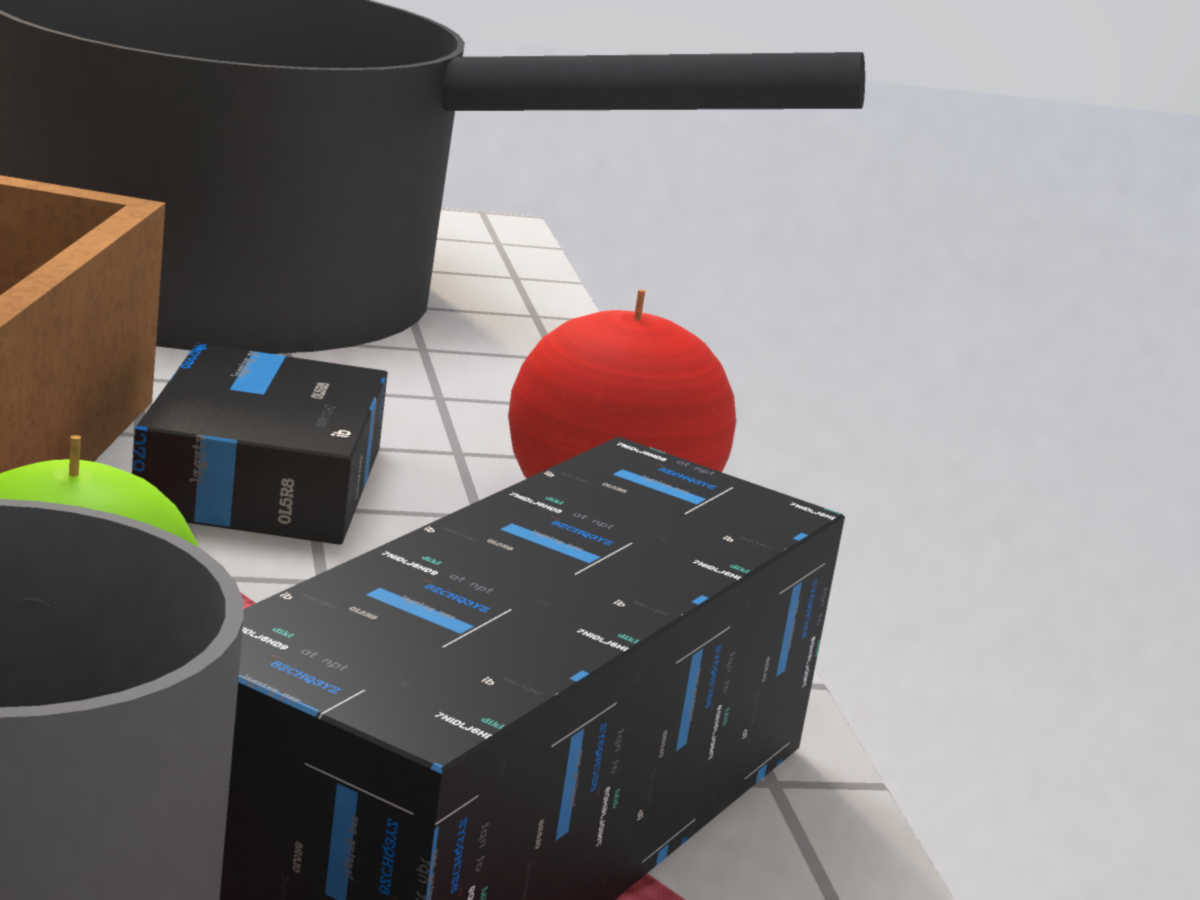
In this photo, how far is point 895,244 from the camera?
371.6 centimetres

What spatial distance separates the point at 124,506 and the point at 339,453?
13.9 cm

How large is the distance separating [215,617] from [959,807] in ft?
5.084

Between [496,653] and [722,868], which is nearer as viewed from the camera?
[496,653]

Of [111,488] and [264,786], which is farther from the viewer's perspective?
[111,488]

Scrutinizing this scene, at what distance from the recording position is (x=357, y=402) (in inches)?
27.16

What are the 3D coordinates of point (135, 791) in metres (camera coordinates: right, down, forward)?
(-0.073, 0.054, 0.322)

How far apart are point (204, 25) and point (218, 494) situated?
370 millimetres

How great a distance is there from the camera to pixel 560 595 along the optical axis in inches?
18.58

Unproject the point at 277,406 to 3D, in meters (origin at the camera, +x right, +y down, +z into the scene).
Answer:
(-0.106, -0.014, 0.676)

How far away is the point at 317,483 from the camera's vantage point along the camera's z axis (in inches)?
25.48

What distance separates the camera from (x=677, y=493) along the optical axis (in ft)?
1.774

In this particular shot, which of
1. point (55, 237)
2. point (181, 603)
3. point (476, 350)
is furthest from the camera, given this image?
point (476, 350)

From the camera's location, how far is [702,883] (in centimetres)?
50.1

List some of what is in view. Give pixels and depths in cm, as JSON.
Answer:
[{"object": "mug", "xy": [129, 752], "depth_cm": 31.8}]

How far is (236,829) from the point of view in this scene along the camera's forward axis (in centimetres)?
42.5

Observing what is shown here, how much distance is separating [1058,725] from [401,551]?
5.327 feet

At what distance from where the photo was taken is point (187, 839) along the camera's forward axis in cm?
33.7
